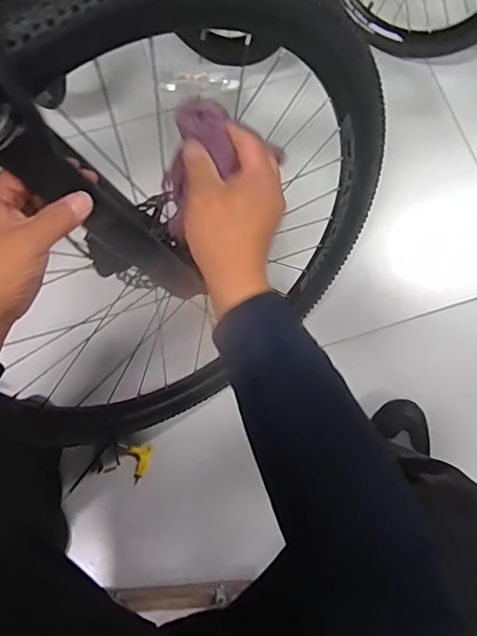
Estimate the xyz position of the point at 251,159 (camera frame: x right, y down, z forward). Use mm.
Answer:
(10, -128, 405)

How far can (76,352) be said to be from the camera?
26.76 inches

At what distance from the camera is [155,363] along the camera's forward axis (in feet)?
2.59

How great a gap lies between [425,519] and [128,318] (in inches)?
17.26

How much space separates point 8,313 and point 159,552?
0.65 meters

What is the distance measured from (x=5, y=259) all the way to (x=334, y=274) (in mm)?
604

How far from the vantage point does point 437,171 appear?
1.10m

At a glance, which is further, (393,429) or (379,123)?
(393,429)

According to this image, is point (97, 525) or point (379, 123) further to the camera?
point (97, 525)

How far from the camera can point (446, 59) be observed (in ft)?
3.76

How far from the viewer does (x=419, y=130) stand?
1.10 meters

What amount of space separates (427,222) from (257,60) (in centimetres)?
73.2

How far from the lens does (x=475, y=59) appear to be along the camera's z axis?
1.15 metres

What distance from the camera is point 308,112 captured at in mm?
619

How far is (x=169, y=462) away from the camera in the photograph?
911 millimetres

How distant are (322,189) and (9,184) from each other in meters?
0.46

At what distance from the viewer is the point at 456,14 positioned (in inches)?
38.78

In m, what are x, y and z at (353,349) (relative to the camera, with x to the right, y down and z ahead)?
(0.222, 0.061, 0.966)

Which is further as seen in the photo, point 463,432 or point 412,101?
point 412,101

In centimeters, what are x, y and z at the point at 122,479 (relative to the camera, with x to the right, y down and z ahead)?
(-20.5, 28.5, 90.3)

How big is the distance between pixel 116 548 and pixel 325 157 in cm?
73.1

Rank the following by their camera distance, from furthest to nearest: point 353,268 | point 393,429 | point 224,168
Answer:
1. point 353,268
2. point 393,429
3. point 224,168

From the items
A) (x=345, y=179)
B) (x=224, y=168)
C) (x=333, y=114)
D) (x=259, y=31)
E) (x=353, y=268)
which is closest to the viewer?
(x=224, y=168)
